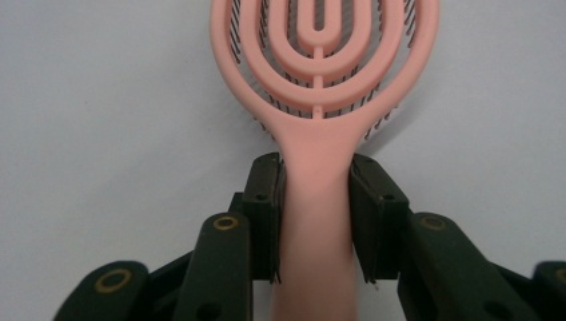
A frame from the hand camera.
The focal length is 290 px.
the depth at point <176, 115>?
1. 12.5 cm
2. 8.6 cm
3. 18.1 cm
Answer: 1.
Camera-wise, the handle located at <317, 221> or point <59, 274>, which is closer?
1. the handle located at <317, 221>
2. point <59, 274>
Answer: 1.
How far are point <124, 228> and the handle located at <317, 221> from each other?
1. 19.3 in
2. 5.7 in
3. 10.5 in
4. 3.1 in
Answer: 4.
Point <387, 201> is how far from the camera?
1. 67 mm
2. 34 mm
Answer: 1.
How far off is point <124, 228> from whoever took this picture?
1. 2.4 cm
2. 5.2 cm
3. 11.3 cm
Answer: 3.
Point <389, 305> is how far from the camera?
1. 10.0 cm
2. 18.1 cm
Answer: 1.
